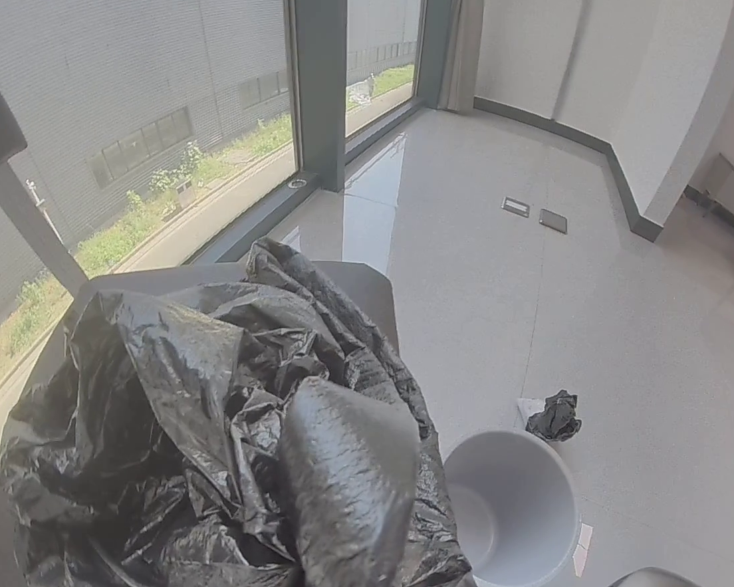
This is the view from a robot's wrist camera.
Prompt: Checking: how far is the spot at pixel (x=544, y=136) from my camera right now? Give it in m.
Response: The spot at pixel (x=544, y=136) sits 2.28 meters from the camera.

Prompt: Seen from the camera, which is farther off, the spot at pixel (x=488, y=187) or the spot at pixel (x=542, y=363)?
Response: Comparing the spot at pixel (x=488, y=187) with the spot at pixel (x=542, y=363), the object at greater depth is the spot at pixel (x=488, y=187).

Prompt: Tell me how much more distant the spot at pixel (x=409, y=102) is than the spot at pixel (x=256, y=111). Give it in m.
Response: From the viewpoint, the spot at pixel (x=409, y=102) is farther than the spot at pixel (x=256, y=111) by approximately 1.21 meters.

Prompt: From the camera, how far is the spot at pixel (x=568, y=313)? Give it in m.
Response: The spot at pixel (x=568, y=313) has a depth from the camera of 1.00 meters.

Prompt: How far does the camera sit from the spot at pixel (x=392, y=187)? Give it in m.
Response: Along the camera's viewing axis, the spot at pixel (x=392, y=187) is 1.43 meters out.

